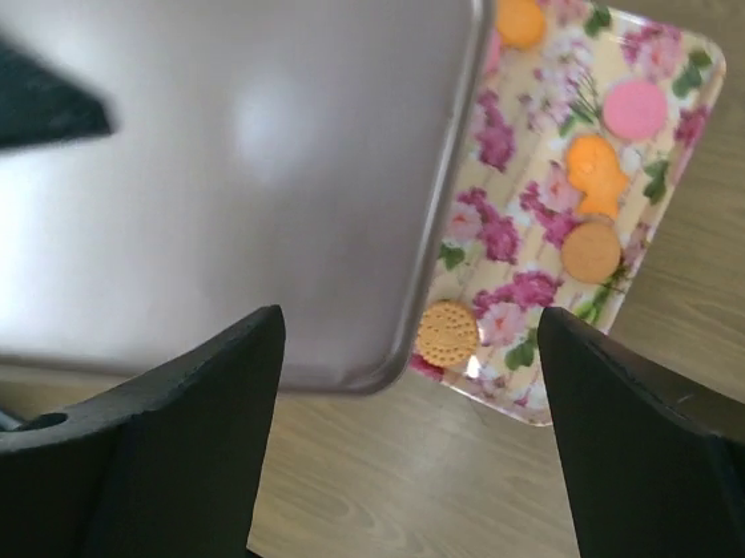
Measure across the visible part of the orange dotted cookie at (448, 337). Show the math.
Physical size ~ 5.0 cm
Endpoints: (441, 365), (457, 302)
Size in the image = sqrt((457 - 441)**2 + (365 - 302)**2) = 65 px
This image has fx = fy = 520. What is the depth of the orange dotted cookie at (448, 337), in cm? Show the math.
Depth = focal length * physical size / size in the image = 520 * 5.0 / 65 = 40.0 cm
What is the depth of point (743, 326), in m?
0.368
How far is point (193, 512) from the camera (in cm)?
9.3
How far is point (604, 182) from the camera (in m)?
0.398
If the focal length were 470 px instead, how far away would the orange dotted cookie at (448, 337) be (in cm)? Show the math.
Depth = focal length * physical size / size in the image = 470 * 5.0 / 65 = 36.2 cm
